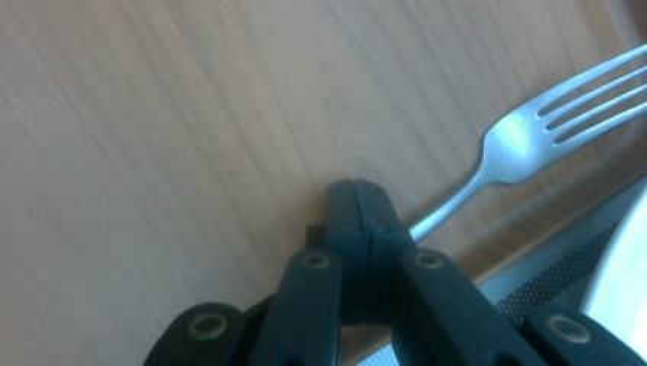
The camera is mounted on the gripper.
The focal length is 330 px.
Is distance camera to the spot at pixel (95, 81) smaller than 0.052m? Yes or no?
No.
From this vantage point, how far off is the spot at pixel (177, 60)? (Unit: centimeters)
10cm.
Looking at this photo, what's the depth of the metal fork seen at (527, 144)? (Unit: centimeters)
12cm.
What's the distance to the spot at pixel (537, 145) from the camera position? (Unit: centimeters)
12cm.
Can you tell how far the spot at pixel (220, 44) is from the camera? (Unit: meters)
0.11m.
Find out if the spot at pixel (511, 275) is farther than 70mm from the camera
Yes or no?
Yes.
